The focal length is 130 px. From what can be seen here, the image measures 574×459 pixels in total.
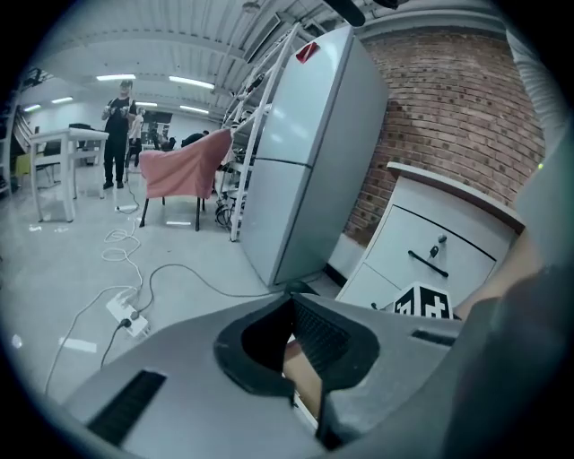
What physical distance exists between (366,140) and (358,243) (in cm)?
67.4

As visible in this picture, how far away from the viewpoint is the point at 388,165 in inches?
10.57

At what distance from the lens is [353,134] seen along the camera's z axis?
56.3 centimetres

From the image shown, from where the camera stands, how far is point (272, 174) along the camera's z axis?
668 millimetres

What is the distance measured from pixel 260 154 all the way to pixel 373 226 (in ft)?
2.859

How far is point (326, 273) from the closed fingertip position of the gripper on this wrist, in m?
1.037

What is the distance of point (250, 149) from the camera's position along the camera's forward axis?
0.835m

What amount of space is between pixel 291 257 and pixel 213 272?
0.465m

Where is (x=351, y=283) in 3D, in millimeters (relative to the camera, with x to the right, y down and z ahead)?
(207, 182, 402)

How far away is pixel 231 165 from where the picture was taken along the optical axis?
124.1cm

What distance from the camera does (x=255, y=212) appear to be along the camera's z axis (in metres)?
0.821

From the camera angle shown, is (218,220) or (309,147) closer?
(309,147)

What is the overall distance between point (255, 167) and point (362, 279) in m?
0.855

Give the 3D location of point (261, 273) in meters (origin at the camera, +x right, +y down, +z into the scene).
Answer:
(-0.152, 0.264, 0.755)

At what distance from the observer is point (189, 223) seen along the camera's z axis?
3.615 feet

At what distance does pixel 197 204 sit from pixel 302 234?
0.959 metres

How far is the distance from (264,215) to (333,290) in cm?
69.8

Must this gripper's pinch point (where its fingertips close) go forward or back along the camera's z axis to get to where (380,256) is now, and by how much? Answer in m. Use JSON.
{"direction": "forward", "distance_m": 0.225}

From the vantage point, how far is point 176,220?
3.468ft

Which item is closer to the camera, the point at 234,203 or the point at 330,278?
the point at 330,278

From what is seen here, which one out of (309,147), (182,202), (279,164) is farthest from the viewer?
(182,202)

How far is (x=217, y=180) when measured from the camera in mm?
2202

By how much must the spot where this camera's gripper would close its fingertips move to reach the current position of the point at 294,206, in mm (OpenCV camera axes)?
(21, -144, 448)

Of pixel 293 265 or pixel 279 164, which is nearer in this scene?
pixel 279 164

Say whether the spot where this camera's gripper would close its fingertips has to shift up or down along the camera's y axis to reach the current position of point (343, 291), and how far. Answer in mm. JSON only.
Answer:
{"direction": "down", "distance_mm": 164}

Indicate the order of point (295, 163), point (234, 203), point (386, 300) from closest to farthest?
point (386, 300) → point (295, 163) → point (234, 203)

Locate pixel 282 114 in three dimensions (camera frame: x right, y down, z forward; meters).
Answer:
(-0.026, -0.621, 0.609)
